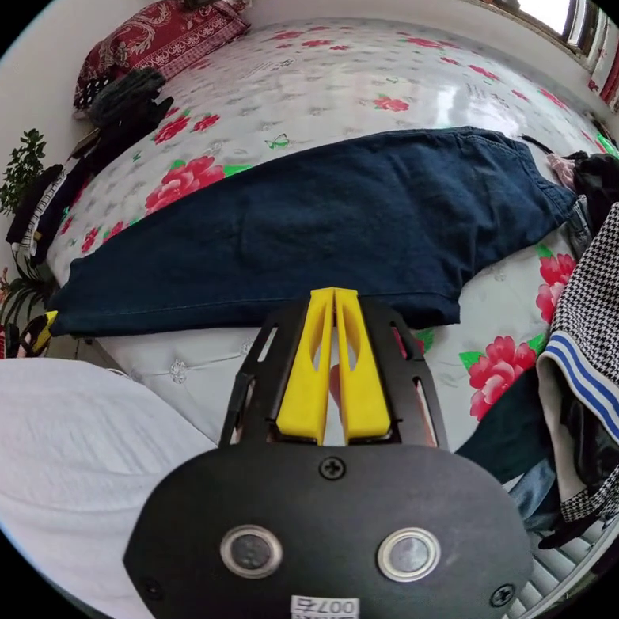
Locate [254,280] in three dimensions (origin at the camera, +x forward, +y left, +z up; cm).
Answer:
(35.5, 9.0, 4.7)

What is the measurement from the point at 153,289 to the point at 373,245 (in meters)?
0.43

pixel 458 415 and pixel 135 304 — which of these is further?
pixel 135 304

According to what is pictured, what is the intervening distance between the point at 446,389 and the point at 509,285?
8.83 inches

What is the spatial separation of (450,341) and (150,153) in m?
1.05

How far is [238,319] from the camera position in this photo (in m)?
0.34

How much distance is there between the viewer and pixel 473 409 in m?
0.27

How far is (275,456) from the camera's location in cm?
5.0

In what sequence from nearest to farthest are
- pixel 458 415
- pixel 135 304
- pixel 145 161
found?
pixel 458 415, pixel 135 304, pixel 145 161

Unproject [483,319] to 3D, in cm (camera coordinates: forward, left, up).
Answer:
(29.5, -28.3, -2.0)

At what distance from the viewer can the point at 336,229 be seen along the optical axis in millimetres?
355

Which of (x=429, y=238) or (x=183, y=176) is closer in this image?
(x=429, y=238)

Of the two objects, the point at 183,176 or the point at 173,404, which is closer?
the point at 173,404

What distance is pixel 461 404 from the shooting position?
0.27 m

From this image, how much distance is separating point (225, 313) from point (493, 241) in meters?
0.47

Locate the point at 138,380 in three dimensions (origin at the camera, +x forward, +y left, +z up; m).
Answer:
(0.361, 0.346, -0.145)

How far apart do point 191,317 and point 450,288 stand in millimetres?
423

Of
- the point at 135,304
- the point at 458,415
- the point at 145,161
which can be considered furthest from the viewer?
the point at 145,161

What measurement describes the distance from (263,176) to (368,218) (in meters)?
0.23

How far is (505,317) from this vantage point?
0.946 ft

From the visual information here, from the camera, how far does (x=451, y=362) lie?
29.2 centimetres

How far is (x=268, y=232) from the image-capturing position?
1.219 feet

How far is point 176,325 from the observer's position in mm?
360
